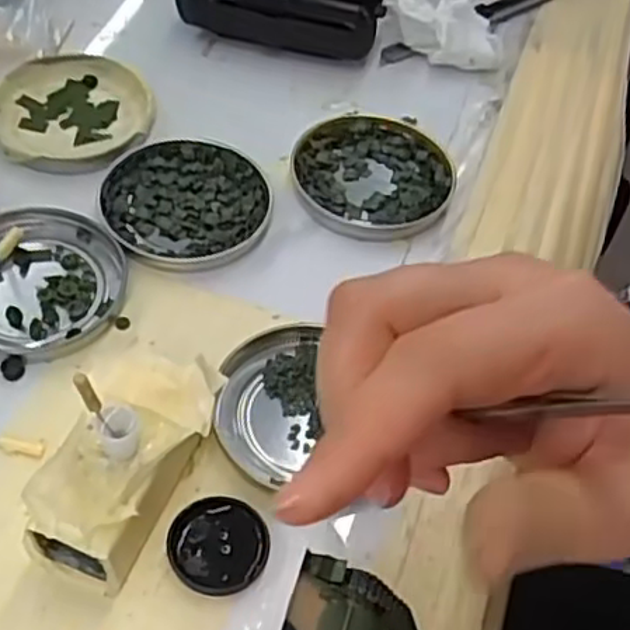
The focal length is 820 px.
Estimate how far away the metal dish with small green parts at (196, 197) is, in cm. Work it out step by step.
Opposite edges: (99, 204), (272, 204)
Actual size: about 8.1 cm
Size in the image = 272 - 99 = 173 px
Depth = focal length * actual size / size in the image = 820 * 8.1 / 173 = 38.4 cm
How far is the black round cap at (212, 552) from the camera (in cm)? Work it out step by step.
Opposite edges: (165, 546), (270, 546)
Actual size: about 3.8 cm
Size in the image = 270 - 165 = 105 px
Depth = focal length * actual size / size in the image = 820 * 3.8 / 105 = 29.7 cm
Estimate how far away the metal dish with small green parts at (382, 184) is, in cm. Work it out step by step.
Opposite edges: (291, 176), (455, 176)
Actual size: about 8.1 cm
Size in the image = 455 - 291 = 164 px
Depth = focal length * actual size / size in the image = 820 * 8.1 / 164 = 40.5 cm
